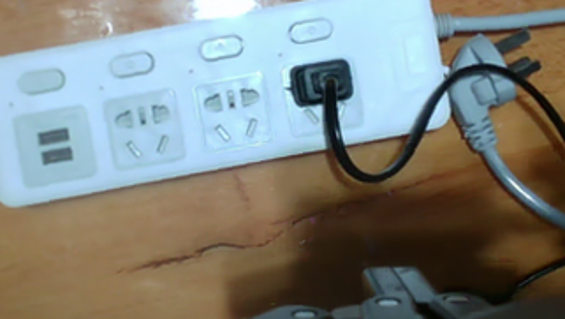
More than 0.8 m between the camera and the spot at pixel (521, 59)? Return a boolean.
false

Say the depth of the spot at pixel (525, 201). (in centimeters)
Close to 39.0 cm.

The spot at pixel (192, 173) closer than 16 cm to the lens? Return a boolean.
false

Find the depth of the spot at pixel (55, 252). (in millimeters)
Approximately 398 mm.

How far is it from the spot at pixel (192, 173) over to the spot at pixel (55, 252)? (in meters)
Somewhere around 0.086 m.

